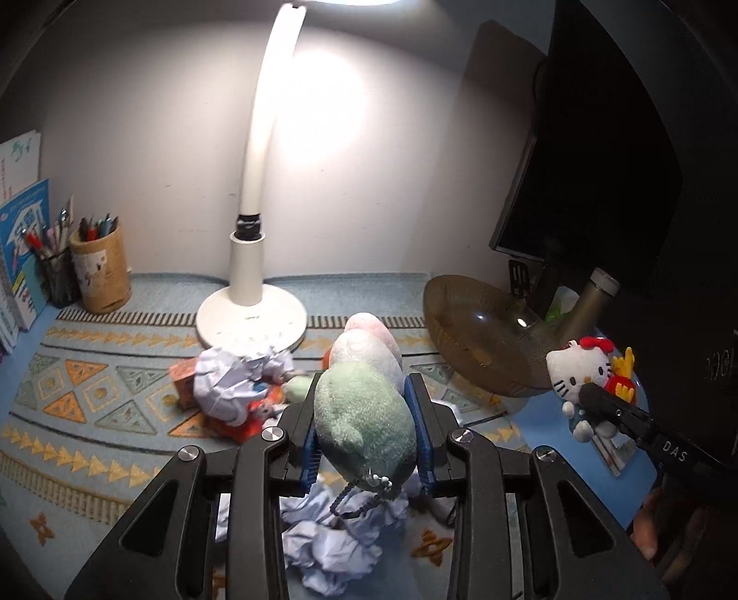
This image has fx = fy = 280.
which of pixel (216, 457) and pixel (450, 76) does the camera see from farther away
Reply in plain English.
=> My answer is pixel (450, 76).
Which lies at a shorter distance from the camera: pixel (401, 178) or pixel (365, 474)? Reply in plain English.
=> Pixel (365, 474), it seems.
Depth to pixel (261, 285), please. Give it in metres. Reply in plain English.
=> Roughly 0.39 meters from the viewpoint.
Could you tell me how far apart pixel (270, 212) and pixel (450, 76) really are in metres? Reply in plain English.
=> approx 0.36 meters
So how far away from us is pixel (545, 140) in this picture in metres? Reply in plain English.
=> 0.31 meters, roughly.
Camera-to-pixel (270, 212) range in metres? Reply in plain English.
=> 0.40 meters or so.
